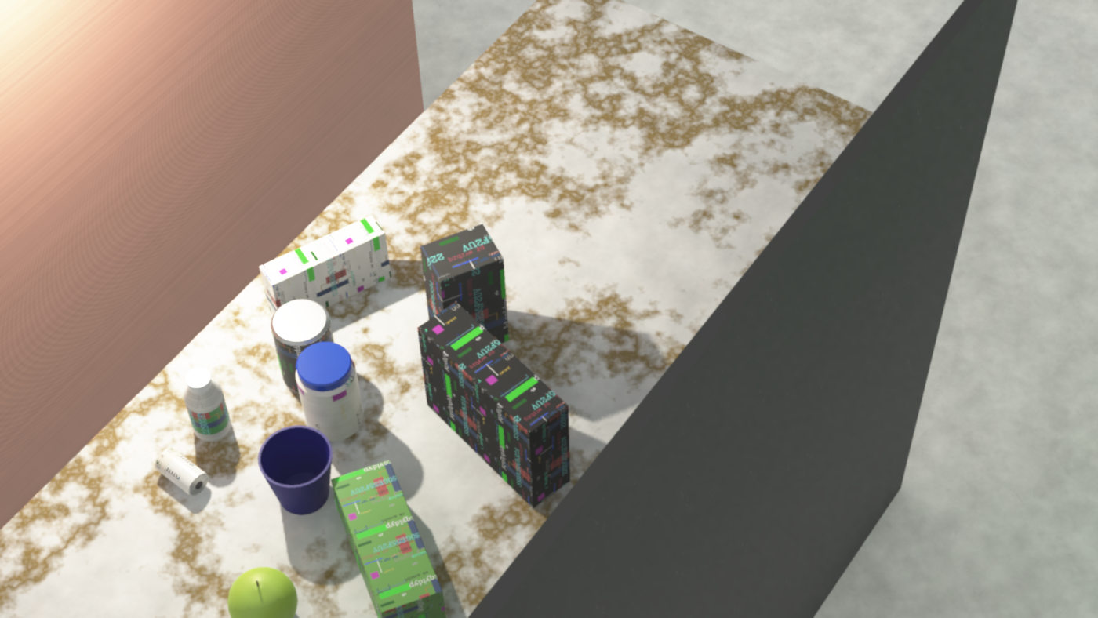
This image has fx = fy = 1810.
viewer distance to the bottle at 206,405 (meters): 2.23
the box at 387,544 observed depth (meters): 2.11
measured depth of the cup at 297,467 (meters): 2.24
